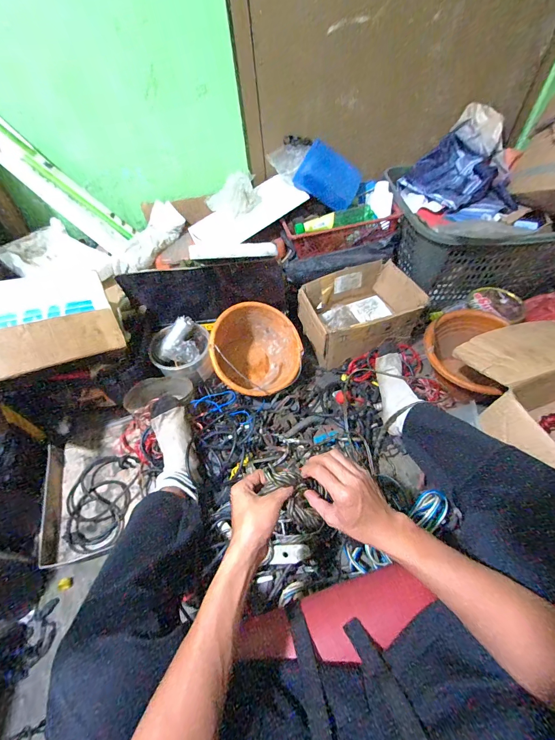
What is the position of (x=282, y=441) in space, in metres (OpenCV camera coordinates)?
(0.013, 0.175, 0.776)

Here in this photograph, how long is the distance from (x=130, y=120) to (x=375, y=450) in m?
1.088

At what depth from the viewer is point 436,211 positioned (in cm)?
90.5

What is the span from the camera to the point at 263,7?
74.0cm

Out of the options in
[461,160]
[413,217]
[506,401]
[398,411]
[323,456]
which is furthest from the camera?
[461,160]

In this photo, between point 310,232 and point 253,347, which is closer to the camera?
point 310,232

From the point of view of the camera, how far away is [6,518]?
702 millimetres

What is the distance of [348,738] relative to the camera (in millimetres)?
346

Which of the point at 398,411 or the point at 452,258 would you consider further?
the point at 452,258

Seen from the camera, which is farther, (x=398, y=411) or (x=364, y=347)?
(x=364, y=347)

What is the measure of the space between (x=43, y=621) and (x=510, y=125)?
1.876 meters

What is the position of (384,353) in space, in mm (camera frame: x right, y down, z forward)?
(298, -44, 881)

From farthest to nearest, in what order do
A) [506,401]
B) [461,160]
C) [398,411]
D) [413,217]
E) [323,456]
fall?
[461,160] > [413,217] > [398,411] > [506,401] > [323,456]

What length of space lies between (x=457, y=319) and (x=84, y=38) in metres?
1.146

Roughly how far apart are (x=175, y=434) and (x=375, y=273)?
2.403 ft

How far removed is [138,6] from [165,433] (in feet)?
3.095

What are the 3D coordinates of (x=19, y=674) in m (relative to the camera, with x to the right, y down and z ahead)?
(-0.508, 0.598, 0.624)

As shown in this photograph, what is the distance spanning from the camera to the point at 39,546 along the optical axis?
0.716 meters

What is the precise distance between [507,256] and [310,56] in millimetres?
760

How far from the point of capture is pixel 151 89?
809 millimetres

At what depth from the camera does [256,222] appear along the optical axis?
880 millimetres

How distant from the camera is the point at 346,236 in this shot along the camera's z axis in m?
0.931

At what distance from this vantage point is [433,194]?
0.907 metres
